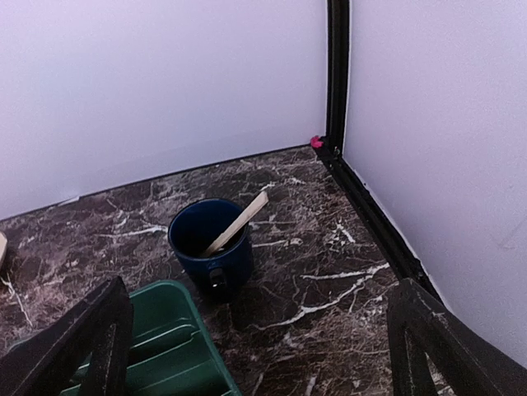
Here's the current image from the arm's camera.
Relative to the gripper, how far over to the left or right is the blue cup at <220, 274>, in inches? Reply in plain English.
The left/right displacement of the blue cup at <220, 274> relative to the tool tip is 1.5 inches left.
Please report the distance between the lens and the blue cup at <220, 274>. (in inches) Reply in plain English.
Along the camera's viewing axis, the blue cup at <220, 274> is 10.4 inches out.
